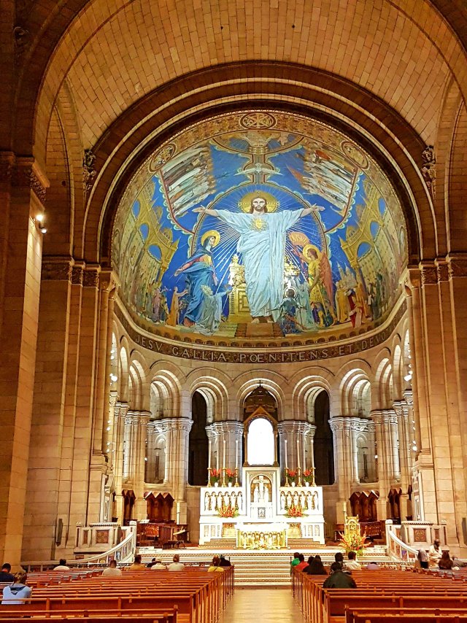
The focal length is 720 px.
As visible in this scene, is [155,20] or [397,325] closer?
[155,20]

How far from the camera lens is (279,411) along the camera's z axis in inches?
1462

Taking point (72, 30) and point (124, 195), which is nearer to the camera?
point (72, 30)

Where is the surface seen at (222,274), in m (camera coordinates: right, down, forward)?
(-0.54, -1.89, 36.91)

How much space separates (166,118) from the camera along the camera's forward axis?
2661cm

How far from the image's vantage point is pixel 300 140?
97.8 ft

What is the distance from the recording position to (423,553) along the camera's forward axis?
700 inches

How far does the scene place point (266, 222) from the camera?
3525cm

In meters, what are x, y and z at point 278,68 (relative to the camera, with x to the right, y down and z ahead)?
(1.66, -8.98, 26.69)

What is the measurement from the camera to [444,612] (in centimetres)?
637

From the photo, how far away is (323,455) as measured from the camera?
4178 cm

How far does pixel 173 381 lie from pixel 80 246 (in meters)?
12.8

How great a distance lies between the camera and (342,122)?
1061 inches

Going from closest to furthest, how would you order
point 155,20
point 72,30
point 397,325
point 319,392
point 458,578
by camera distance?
point 458,578 → point 72,30 → point 155,20 → point 397,325 → point 319,392

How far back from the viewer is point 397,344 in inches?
1236

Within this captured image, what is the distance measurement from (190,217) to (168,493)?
13.2 m

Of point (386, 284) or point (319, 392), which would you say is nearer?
point (386, 284)

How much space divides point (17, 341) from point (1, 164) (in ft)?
13.6

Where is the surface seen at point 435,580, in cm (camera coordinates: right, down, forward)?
(309, 411, 1102)

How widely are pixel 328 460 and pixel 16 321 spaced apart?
2883cm

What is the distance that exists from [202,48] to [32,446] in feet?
48.5

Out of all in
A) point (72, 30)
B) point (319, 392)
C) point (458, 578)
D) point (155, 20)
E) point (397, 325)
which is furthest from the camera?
point (319, 392)

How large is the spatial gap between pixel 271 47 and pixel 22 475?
17.6 m
